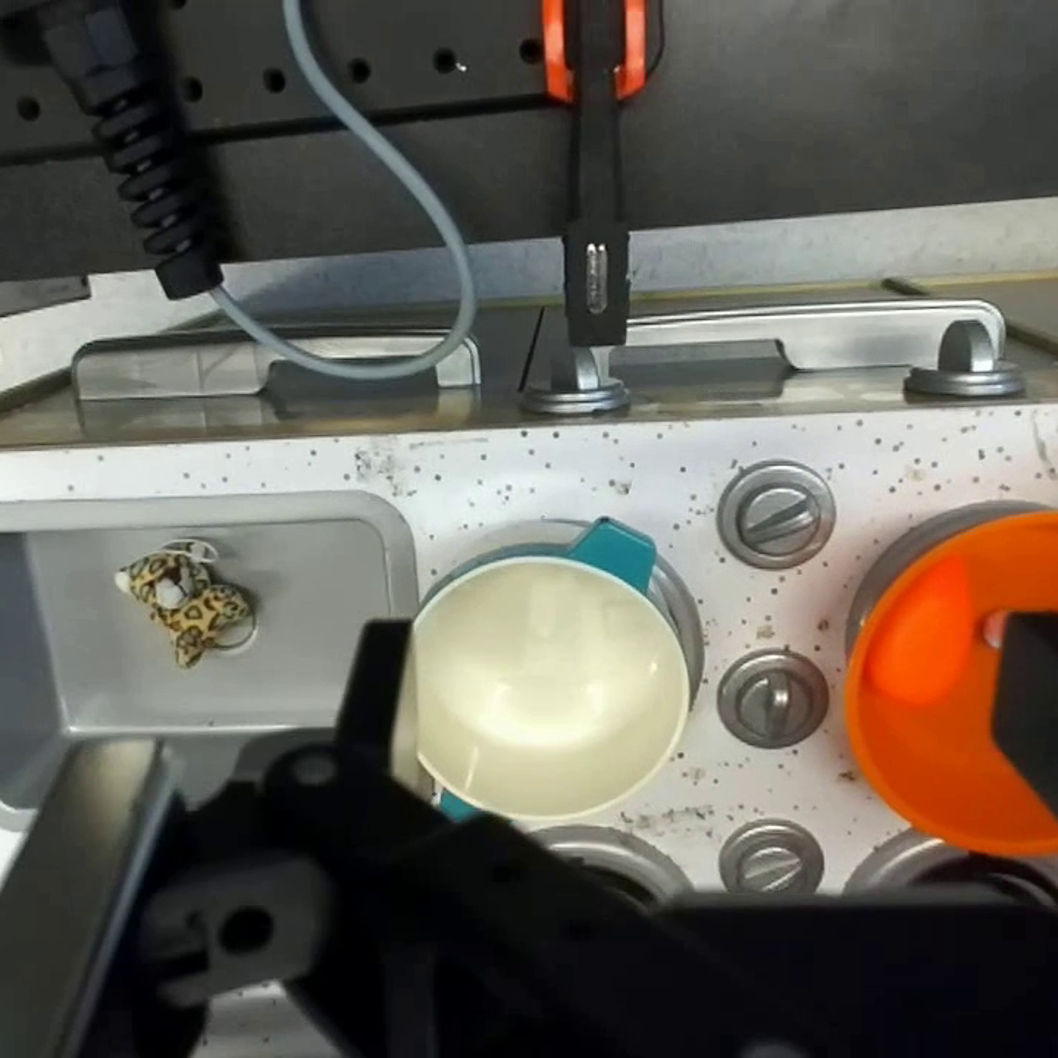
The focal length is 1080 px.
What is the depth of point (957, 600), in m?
0.460
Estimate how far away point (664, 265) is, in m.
0.977
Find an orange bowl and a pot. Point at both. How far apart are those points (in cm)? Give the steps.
Orange bowl: at (914, 766), depth ≈ 47.3 cm
Pot: at (548, 686), depth ≈ 50.2 cm
Offset in the image plane ≈ 16.3 cm
Depth offset = 50.2 - 47.3 = 2.9 cm
Total distance = sqrt(offset in the image plane^2 + depth offset^2) = sqrt(16.3^2 + 2.9^2) = 16.6 cm
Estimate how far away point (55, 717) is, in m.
0.660
